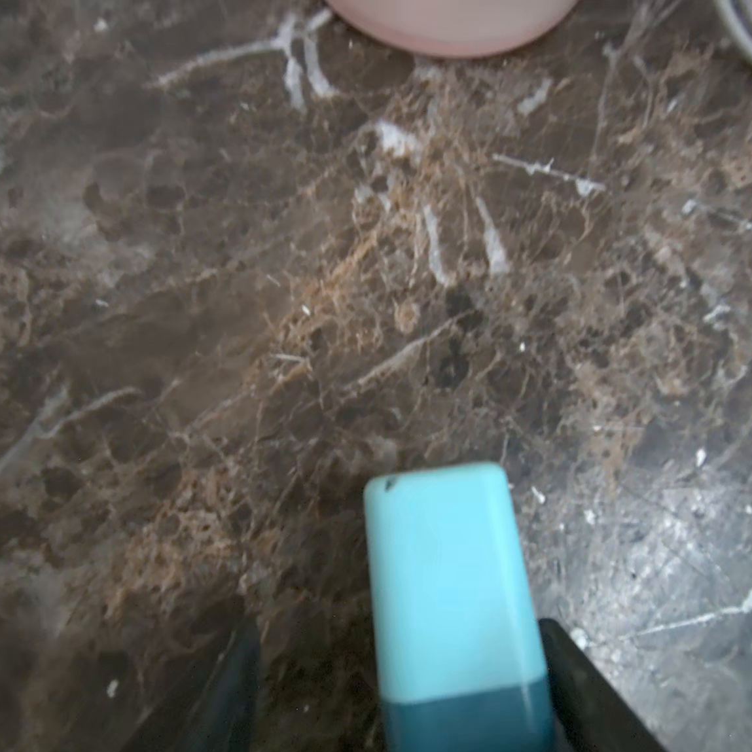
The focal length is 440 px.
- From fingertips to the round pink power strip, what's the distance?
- 15.6 cm.
